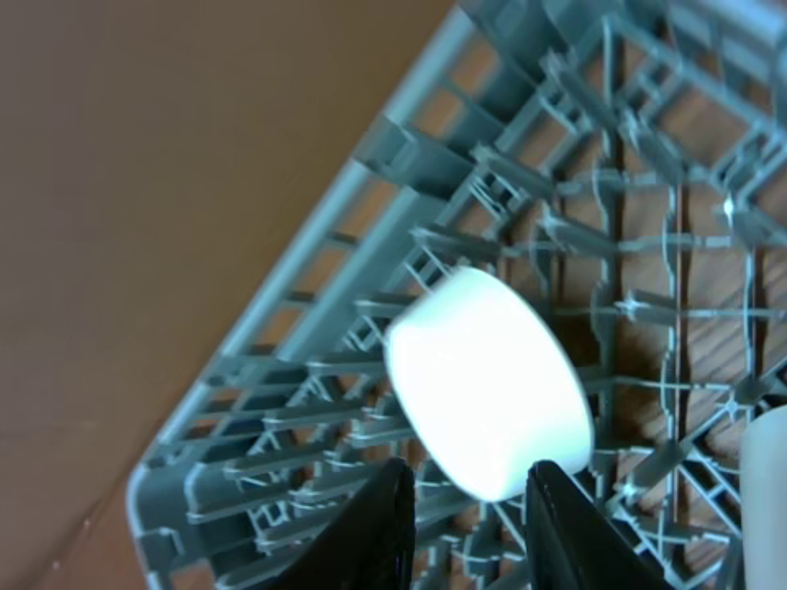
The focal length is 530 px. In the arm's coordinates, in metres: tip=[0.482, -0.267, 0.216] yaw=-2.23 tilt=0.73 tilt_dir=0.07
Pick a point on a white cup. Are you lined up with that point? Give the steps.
White cup: pixel (481, 369)
Where the gripper would land if lowered vertically: (680, 394)
Gap right in the image ~ -0.073 m
Gap up in the image ~ 0.013 m
Image right, in the arm's axes = (cos(yaw), sin(yaw)) = (cos(-2.23), sin(-2.23)) = (-0.612, -0.790)
Image up, in the arm's axes = (-sin(yaw), cos(yaw)) = (0.790, -0.612)
Move = gap right * image right + gap up * image up = -0.073 * (-0.612, -0.790) + 0.013 * (0.790, -0.612) = (0.055, 0.050) m
Goal = tip + move = (0.482, -0.267) + (0.055, 0.050) = (0.537, -0.217) m
Distance to move = sqrt(0.055**2 + 0.050**2) = 0.074 m
Lined up (within 0.02 m)? 0.074 >= 0.02, so no
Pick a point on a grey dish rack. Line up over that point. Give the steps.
Grey dish rack: pixel (248, 490)
Where the gripper would land if lowered vertically: (680, 394)
Gap right in the image ~ -0.334 m
Gap up in the image ~ -0.095 m
Image right, in the arm's axes = (cos(yaw), sin(yaw)) = (cos(-2.23), sin(-2.23)) = (-0.612, -0.790)
Image up, in the arm's axes = (-sin(yaw), cos(yaw)) = (0.790, -0.612)
Move = gap right * image right + gap up * image up = -0.334 * (-0.612, -0.790) + (-0.095) * (0.790, -0.612) = (0.129, 0.322) m
Goal = tip + move = (0.482, -0.267) + (0.129, 0.322) = (0.611, 0.055) m
Distance to move = sqrt(0.129**2 + 0.322**2) = 0.347 m
Lined up before moving (within 0.02 m)? 0.347 >= 0.02, so no
